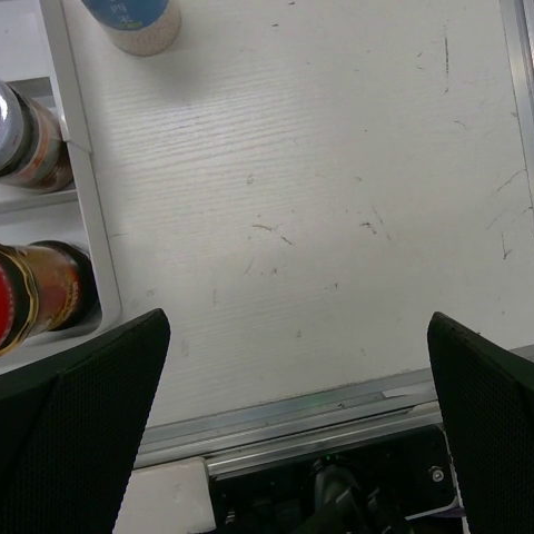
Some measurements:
Q1. In the direction the gripper is pointing, how far off is the silver-lidded jar near column 11, row 144? In centimeters, please.
A1. 12.5 cm.

Q2. Quick one: lateral offset from the jaws to the silver-lidded jar near column 11, row 144? In centimeters, please.
A2. Left by 16.4 cm.

